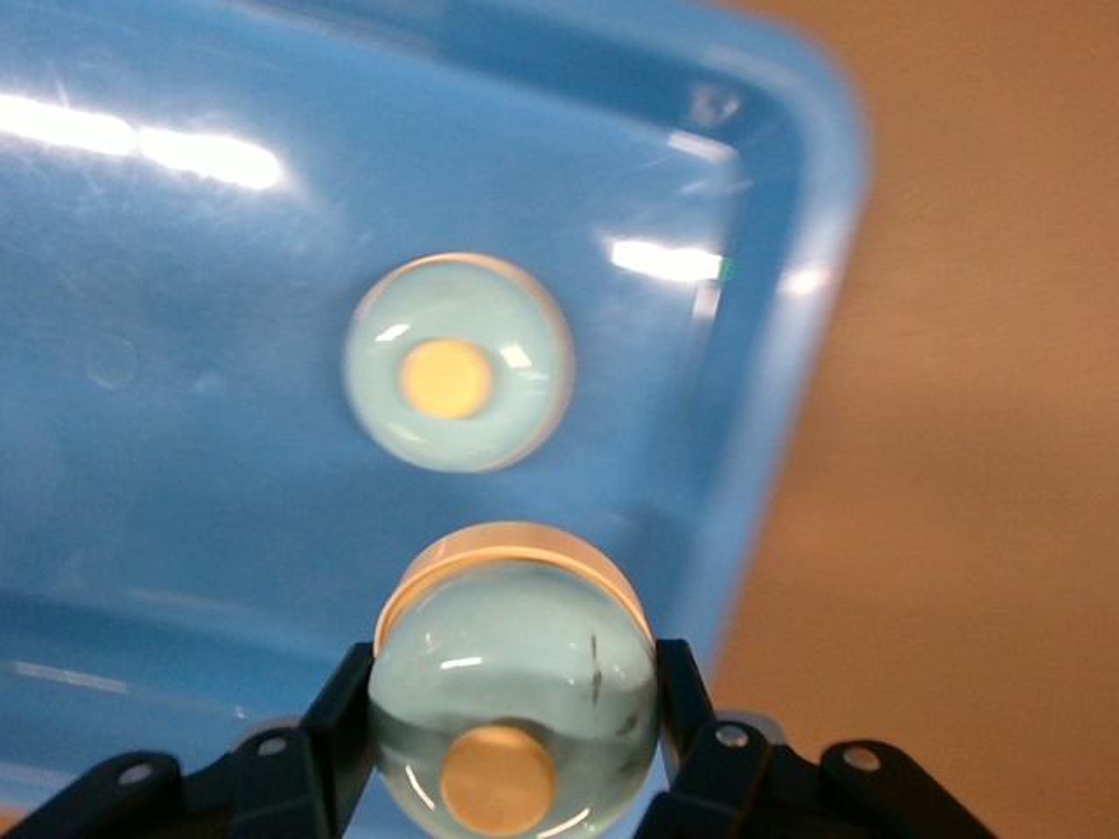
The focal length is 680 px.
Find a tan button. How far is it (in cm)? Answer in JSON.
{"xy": [499, 776], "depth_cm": 11.2}
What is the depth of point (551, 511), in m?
0.22
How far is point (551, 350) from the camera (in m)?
0.18
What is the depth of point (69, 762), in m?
0.20
